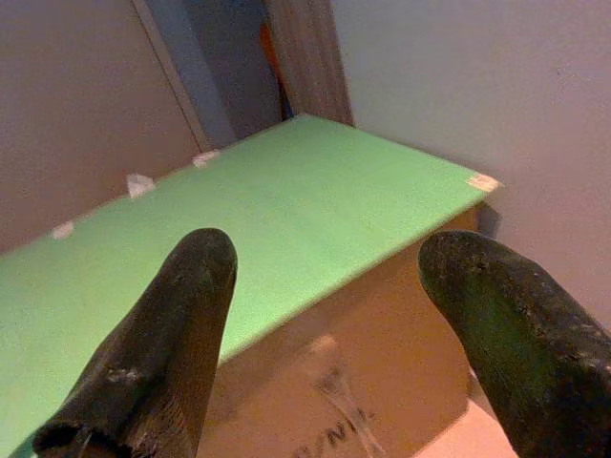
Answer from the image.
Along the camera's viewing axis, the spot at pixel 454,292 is 0.089 m out.
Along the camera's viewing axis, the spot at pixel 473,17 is 0.384 m out.
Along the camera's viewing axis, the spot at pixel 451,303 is 0.091 m out.
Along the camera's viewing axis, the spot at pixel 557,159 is 0.385 m out.
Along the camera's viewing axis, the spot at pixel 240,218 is 0.524 m out.
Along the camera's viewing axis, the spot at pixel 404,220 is 0.430 m out.
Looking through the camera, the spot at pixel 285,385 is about 0.412 m away.
